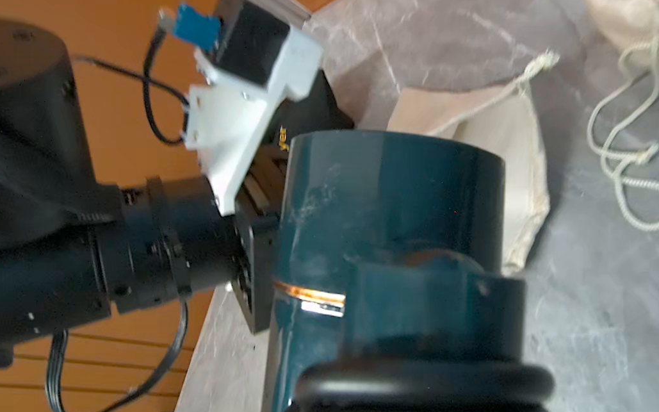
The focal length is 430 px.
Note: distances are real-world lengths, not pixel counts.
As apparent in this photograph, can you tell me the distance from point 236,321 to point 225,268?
18.82 inches

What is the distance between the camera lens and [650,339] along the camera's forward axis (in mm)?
213

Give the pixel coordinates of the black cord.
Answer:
[424,401]

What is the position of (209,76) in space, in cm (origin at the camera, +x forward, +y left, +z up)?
(20.2, 5.1, 5.4)

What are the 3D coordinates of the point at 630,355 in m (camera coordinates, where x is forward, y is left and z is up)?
(0.220, -0.169, -0.079)

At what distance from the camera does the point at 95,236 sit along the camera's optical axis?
8.32 inches

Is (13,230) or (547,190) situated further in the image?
(547,190)

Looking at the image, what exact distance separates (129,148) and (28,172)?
0.661 meters

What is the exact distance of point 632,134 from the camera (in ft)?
0.816

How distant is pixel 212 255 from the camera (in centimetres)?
22.8

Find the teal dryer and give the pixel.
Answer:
(387, 199)

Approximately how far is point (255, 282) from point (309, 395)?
15.0 centimetres

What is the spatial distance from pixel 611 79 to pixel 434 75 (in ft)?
0.663

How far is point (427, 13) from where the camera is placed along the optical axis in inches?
19.57

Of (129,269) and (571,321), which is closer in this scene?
(129,269)

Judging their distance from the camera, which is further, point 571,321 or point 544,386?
point 571,321

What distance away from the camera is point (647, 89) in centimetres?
24.7

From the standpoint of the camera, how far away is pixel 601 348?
234 millimetres

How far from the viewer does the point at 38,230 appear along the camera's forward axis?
18.6 centimetres
